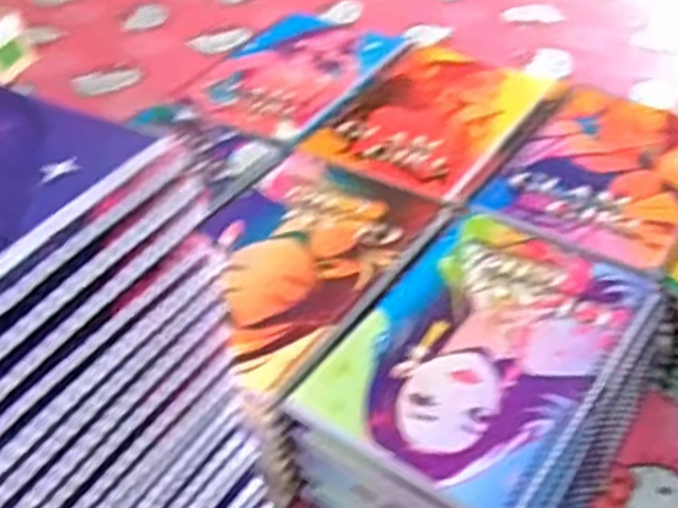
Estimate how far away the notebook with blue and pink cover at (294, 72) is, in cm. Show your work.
Edges: (182, 100), (407, 43)
Actual size: about 22.5 cm
Size in the image = sqrt((407 - 182)^2 + (100 - 43)^2) = 232 px
Focal length: about 810 px
Depth = focal length * actual size / size in the image = 810 * 22.5 / 232 = 78.6 cm
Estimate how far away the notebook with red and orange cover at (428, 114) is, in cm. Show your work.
Edges: (298, 149), (558, 85)
Actual size: about 23.7 cm
Size in the image = sqrt((558 - 298)^2 + (149 - 85)^2) = 268 px
Depth = focal length * actual size / size in the image = 810 * 23.7 / 268 = 71.6 cm
